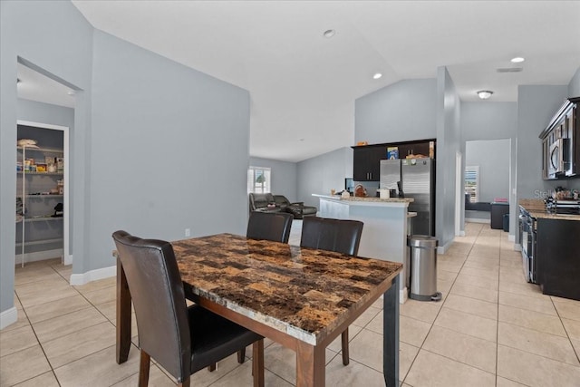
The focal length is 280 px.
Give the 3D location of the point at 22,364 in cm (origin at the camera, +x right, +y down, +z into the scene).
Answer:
(-168, 108, 177)

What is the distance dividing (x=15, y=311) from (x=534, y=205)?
6645 millimetres

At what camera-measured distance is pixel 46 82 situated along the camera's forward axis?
3.32m

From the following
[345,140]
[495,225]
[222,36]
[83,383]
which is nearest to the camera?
[83,383]

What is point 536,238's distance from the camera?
3.06 meters

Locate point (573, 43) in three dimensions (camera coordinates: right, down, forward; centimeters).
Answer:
(348, -185, 345)

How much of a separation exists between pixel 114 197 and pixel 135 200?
0.24m

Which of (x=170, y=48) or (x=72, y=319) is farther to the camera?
(x=170, y=48)

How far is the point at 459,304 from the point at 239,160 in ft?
12.6

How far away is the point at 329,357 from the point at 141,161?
3.18 meters

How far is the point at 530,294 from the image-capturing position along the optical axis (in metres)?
3.00

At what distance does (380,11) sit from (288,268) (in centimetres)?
330

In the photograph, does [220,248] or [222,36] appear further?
[222,36]

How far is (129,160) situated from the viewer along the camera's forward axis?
11.5 ft

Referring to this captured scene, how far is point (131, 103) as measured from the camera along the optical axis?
3510 millimetres

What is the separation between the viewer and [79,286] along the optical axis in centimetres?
306

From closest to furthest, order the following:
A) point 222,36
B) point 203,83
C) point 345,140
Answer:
1. point 222,36
2. point 203,83
3. point 345,140

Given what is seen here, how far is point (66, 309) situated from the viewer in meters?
2.53

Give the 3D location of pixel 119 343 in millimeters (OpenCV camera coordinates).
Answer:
(-1068, 935, 1755)

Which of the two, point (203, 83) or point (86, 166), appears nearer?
point (86, 166)

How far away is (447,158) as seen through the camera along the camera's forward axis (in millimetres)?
5023

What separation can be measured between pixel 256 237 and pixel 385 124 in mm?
4671

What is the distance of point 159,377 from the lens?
167 cm
